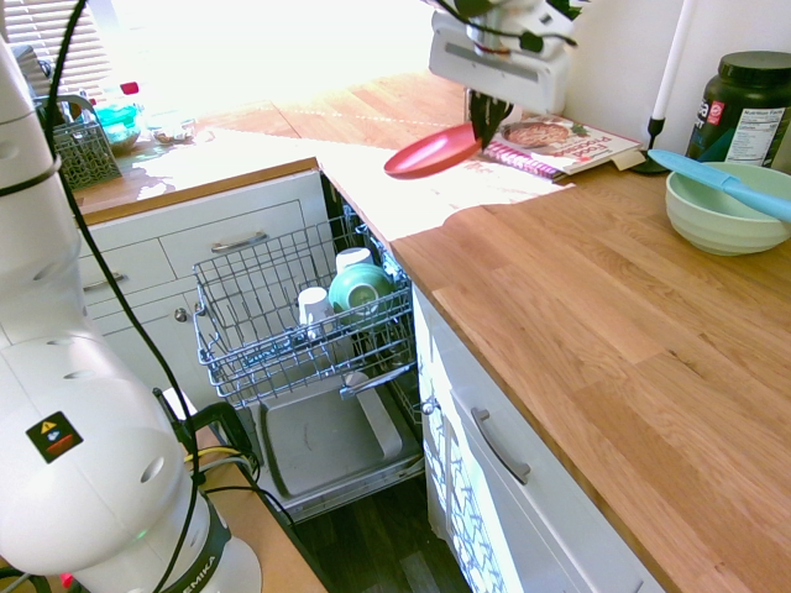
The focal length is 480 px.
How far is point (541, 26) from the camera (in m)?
0.568
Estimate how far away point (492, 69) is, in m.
0.642
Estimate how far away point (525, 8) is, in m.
0.560
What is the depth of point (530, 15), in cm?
57.0
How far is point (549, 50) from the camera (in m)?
0.565
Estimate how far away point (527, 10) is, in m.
0.563
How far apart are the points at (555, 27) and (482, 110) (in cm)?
15.1
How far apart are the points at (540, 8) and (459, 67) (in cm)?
12.9
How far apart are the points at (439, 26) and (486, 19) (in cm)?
9.6
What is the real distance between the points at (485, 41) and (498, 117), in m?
0.123
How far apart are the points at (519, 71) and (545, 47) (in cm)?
5.8
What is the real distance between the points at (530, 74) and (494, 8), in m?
0.132
